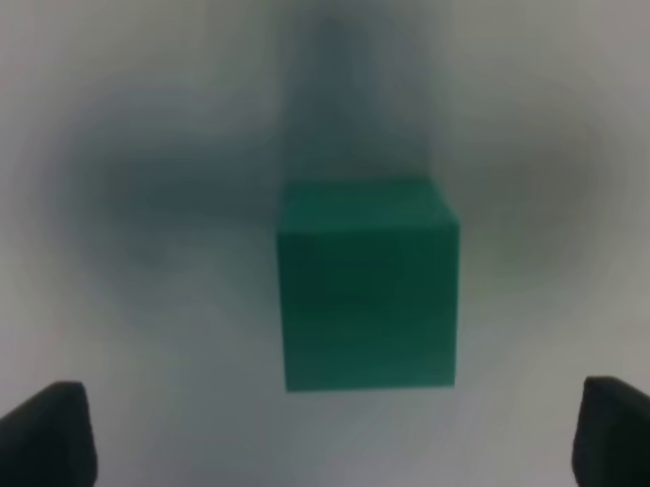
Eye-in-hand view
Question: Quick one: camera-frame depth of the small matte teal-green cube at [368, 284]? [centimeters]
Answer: 14.6

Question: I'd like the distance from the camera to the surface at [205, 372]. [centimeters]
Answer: 20.5

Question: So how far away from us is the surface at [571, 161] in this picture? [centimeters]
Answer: 18.2

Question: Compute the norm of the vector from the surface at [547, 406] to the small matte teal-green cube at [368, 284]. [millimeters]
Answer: 99

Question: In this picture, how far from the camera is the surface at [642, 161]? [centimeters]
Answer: 18.2

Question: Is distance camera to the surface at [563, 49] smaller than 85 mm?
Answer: No.

